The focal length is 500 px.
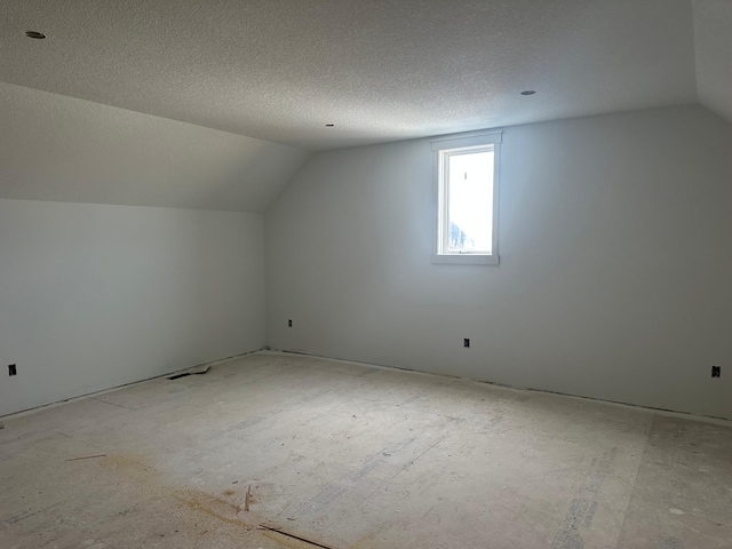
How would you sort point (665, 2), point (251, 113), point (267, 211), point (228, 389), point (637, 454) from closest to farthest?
point (665, 2) < point (637, 454) < point (251, 113) < point (228, 389) < point (267, 211)

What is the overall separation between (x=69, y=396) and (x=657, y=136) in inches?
204

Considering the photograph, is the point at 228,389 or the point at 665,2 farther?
the point at 228,389

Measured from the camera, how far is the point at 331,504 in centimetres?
254

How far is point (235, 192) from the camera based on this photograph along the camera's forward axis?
17.7 feet

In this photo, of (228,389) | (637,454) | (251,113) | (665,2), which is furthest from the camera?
(228,389)

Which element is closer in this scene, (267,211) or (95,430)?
(95,430)

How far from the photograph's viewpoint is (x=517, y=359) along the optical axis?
4480mm

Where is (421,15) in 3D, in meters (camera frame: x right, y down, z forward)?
(0.23, -1.09, 2.10)

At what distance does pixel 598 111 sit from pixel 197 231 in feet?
13.0

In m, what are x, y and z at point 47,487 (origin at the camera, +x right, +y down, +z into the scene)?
(-1.74, 1.17, 2.72)

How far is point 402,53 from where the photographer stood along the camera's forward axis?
2.54 m

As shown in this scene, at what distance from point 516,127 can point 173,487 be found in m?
3.79

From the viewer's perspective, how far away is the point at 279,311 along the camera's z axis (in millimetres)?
6051

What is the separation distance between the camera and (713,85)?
116 inches

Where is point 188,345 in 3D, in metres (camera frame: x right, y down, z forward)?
(-1.87, 0.75, 5.24)

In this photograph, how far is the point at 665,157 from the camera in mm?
3770

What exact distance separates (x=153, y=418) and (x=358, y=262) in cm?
254

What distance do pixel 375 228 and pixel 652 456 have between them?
3.19 metres

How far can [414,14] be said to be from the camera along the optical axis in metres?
2.09

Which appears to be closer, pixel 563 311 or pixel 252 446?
pixel 252 446

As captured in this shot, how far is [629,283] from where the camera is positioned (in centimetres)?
395

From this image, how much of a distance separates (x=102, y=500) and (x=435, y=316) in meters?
3.20
